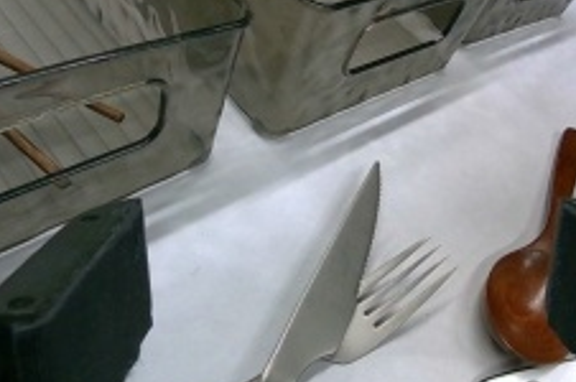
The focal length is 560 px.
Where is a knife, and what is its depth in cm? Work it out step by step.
Position in the image: (312, 337)
Endpoints: (285, 328), (330, 353)
Apparent span = √((330 − 285)² + (353 − 328)²) = 51 px
True span ≈ 1.9 cm
Distance = focal length × true span ÷ apparent span = 560 × 1.9 ÷ 51 = 20.9 cm
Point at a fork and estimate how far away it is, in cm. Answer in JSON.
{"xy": [393, 289], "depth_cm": 23.0}
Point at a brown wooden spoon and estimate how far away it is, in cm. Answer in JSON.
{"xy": [513, 291], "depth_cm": 23.1}
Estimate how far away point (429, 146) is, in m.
0.298
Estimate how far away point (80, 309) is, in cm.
7.2
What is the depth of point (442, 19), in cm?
30.6
